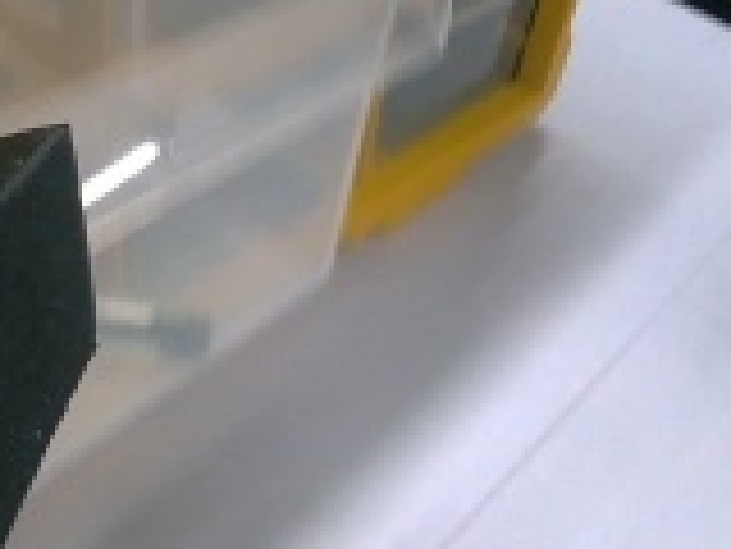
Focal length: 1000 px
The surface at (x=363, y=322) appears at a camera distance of 37.7cm.
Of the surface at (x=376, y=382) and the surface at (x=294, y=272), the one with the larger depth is the surface at (x=376, y=382).
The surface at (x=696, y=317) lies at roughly 40.8cm from the camera.
